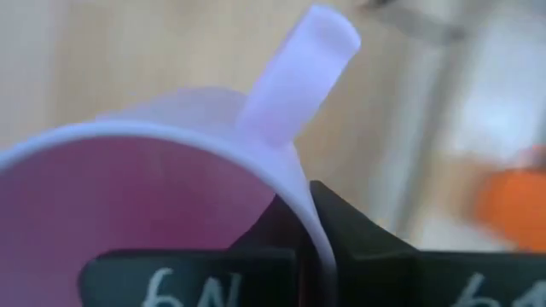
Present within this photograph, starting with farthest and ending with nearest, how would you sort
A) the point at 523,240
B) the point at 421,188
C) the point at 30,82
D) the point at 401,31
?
1. the point at 421,188
2. the point at 401,31
3. the point at 523,240
4. the point at 30,82

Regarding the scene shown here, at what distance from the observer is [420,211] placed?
41.1cm

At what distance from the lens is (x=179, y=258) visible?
35 mm

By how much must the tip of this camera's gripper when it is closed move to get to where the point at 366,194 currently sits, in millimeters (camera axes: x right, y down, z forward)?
(135, 45, 324)

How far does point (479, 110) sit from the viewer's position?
0.487 m

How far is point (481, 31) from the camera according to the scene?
45.1cm

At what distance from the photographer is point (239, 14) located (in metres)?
0.286

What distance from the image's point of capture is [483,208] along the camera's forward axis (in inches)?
12.28

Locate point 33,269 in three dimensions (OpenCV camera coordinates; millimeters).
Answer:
(-82, 39, 93)

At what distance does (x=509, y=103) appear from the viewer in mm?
412

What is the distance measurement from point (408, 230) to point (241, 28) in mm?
386

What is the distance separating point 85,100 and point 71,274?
195 millimetres

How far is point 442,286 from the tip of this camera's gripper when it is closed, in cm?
7.6

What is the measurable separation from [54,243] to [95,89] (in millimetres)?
194

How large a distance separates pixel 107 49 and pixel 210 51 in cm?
9.3

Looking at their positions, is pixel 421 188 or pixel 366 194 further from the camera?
pixel 421 188

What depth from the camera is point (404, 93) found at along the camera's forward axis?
41.5 cm

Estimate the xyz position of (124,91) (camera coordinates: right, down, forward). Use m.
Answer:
(-0.141, -0.060, 0.259)

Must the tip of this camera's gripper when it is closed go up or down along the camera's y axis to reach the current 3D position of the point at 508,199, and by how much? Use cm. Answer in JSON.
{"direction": "down", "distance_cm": 2.8}

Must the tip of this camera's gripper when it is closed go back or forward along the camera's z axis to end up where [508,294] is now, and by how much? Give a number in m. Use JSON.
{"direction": "back", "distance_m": 0.075}

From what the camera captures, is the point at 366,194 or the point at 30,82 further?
the point at 366,194

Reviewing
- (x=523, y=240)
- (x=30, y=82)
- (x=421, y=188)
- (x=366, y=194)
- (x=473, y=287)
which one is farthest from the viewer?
(x=421, y=188)

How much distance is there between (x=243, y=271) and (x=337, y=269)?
0.120ft

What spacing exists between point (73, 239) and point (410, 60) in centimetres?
44.3

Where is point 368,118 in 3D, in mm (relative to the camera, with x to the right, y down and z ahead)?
(136, -52, 396)

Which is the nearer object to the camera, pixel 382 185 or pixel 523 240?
pixel 523 240

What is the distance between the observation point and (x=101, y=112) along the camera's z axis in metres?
0.255
